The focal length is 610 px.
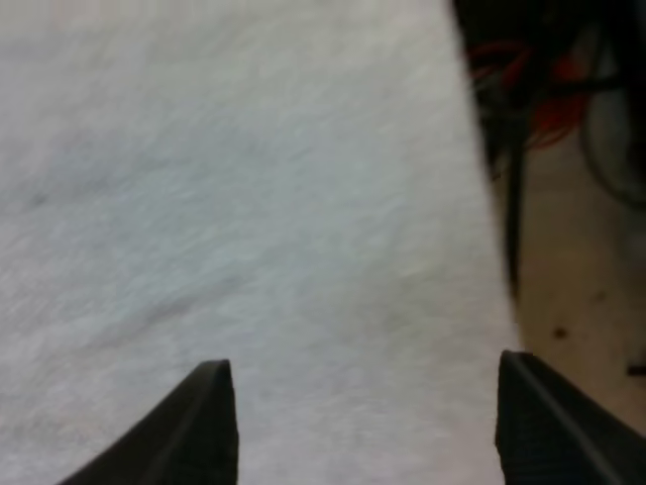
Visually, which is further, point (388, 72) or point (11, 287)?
point (388, 72)

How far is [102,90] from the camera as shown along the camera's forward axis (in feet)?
1.376

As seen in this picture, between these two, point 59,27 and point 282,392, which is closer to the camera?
point 282,392

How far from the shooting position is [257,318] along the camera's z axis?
38.0 centimetres

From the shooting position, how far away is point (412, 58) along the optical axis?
16.93 inches

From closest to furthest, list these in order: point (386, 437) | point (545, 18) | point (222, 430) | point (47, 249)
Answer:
point (222, 430) → point (386, 437) → point (47, 249) → point (545, 18)

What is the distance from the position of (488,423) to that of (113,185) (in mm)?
278

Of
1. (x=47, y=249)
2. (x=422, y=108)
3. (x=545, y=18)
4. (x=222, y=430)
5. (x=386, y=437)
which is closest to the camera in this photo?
(x=222, y=430)

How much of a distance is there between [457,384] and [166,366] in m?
0.176

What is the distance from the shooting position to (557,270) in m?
1.296

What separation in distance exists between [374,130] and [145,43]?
0.559 feet

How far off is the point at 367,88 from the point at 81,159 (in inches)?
7.75

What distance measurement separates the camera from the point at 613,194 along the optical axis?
1.341 meters

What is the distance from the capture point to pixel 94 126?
1.353 ft

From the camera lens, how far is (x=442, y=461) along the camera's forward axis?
1.182ft

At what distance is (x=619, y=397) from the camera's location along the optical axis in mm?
1229

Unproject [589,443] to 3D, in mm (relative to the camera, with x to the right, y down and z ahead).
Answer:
(35, 26, 83)

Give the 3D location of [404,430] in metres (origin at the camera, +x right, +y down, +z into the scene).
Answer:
(0.044, 0.106, 0.365)

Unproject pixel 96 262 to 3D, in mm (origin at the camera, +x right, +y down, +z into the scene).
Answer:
(-147, 6, 388)

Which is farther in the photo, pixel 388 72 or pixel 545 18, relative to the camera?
pixel 545 18

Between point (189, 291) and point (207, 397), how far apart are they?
0.949 feet

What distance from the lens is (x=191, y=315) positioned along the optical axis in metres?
0.380

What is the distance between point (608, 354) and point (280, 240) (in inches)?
41.93
